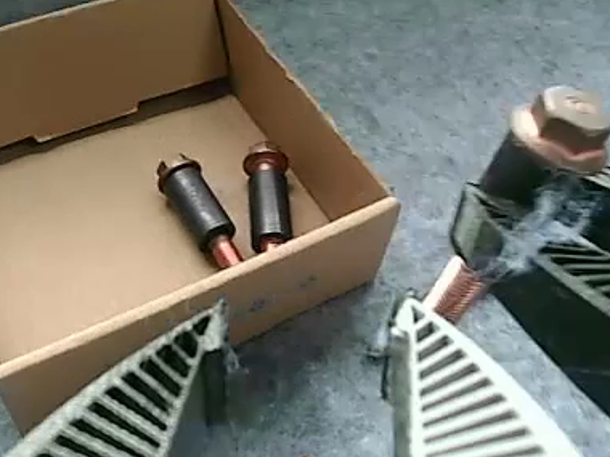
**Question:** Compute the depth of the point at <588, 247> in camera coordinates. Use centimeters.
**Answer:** 14.6cm

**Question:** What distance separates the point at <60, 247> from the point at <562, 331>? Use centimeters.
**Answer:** 21.9cm

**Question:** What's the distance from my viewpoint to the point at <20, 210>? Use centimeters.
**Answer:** 30.6cm

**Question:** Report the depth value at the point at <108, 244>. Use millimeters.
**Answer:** 302mm

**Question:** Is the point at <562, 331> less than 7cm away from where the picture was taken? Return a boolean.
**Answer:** false

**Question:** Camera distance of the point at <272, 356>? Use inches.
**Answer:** 11.1in

